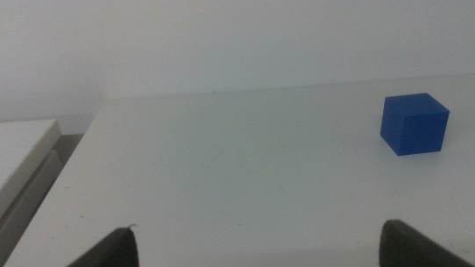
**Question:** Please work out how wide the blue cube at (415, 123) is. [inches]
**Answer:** About 2.7 in across.

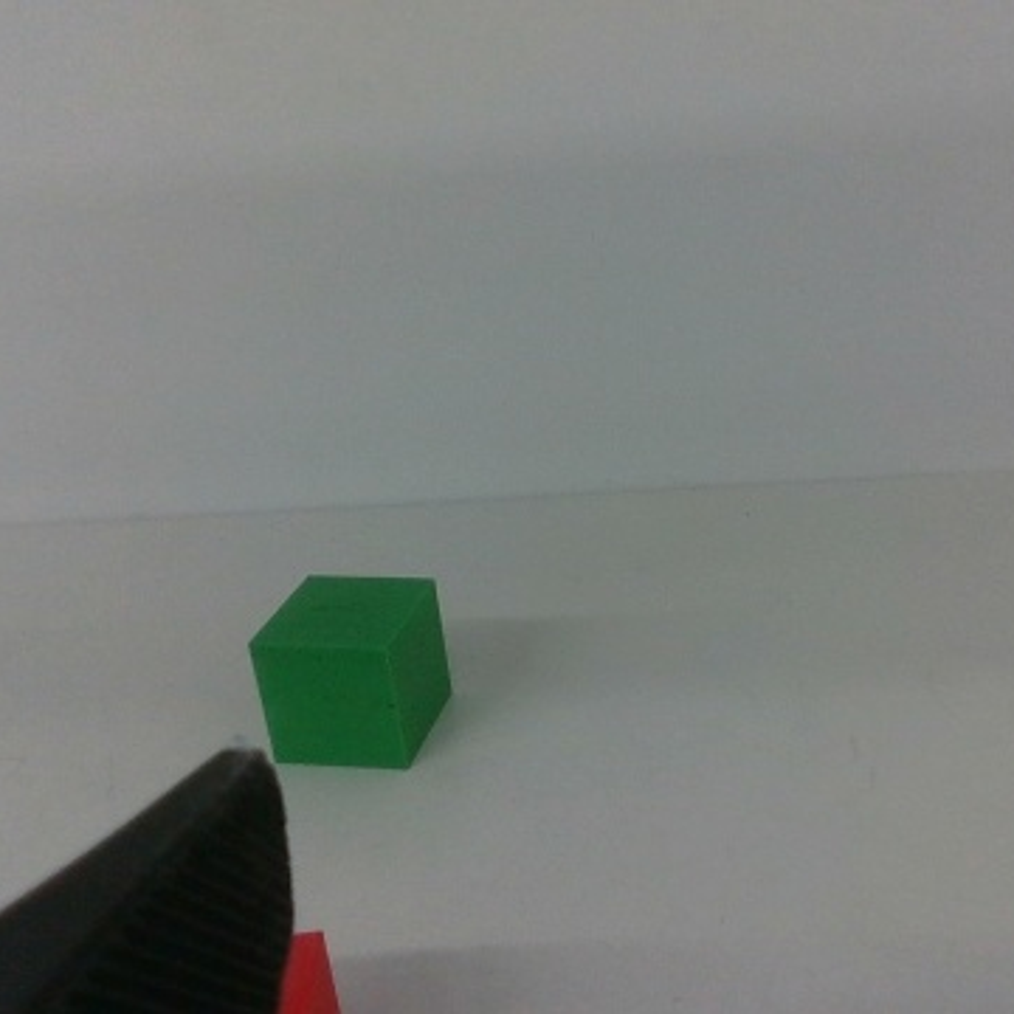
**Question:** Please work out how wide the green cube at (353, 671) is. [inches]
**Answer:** About 2.8 in across.

